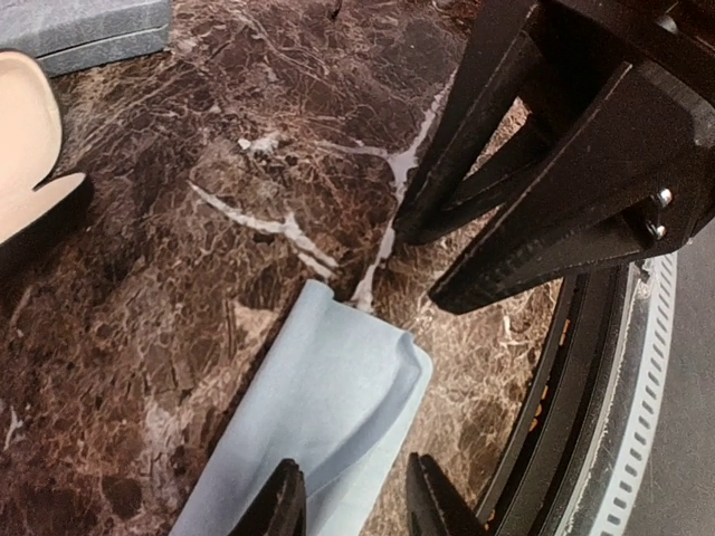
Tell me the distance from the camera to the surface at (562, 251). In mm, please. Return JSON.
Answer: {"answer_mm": 94}
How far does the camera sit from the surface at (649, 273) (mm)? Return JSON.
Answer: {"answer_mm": 221}
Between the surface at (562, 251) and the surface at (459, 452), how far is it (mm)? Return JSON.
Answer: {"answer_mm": 99}
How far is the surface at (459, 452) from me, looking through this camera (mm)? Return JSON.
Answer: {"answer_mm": 147}
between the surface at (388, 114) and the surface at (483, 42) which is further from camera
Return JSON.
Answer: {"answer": "surface at (388, 114)"}
